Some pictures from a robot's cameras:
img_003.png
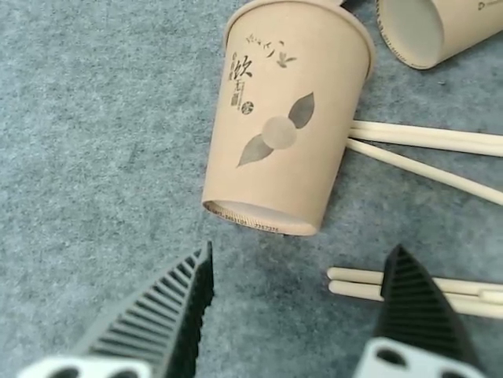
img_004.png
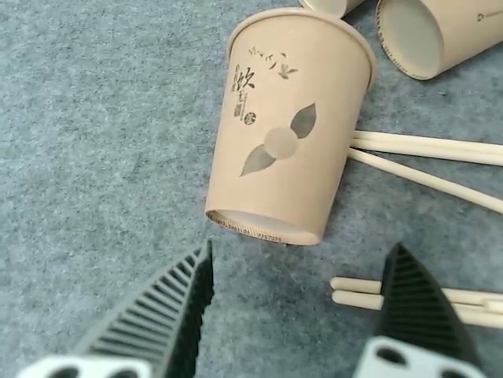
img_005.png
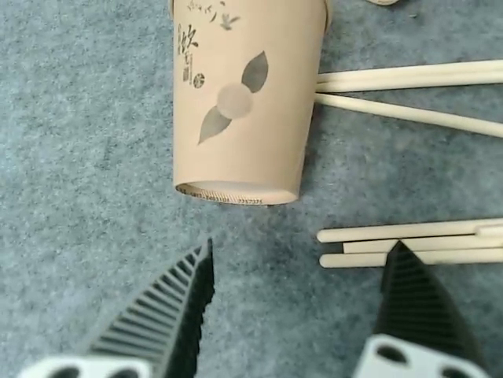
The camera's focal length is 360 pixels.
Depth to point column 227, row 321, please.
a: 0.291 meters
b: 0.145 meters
b
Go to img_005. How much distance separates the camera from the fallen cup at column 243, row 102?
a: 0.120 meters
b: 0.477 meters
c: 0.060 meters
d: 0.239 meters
a
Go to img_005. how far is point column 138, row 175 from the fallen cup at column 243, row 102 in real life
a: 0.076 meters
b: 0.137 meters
a
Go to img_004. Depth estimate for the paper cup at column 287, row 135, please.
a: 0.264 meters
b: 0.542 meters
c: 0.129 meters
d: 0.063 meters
c
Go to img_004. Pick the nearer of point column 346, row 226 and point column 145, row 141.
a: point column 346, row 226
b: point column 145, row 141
a
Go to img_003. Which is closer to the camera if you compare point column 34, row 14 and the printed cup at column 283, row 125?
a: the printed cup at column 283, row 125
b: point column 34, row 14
a
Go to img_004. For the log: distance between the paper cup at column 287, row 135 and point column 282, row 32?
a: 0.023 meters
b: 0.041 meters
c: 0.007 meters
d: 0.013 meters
b
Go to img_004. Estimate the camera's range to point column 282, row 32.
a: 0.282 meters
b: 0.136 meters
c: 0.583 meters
b
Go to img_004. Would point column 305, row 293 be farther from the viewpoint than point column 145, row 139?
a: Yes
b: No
b
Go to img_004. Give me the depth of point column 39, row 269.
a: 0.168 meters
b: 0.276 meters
a
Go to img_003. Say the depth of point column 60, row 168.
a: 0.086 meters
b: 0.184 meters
b
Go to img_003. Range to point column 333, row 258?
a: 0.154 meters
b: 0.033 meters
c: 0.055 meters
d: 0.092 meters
a
